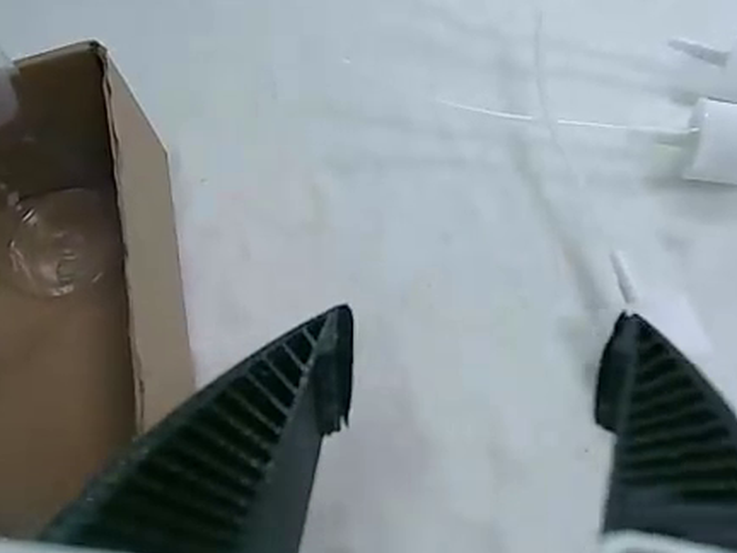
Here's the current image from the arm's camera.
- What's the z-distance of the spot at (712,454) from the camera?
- 9.2 centimetres or so.
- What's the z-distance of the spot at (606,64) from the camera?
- 27.5 centimetres or so.
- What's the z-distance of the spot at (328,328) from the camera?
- 13.4 centimetres or so.
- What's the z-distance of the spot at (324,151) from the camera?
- 27.0 centimetres or so.
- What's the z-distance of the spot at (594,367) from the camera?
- 21.8 centimetres or so.
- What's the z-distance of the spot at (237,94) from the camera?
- 28.7 centimetres or so.
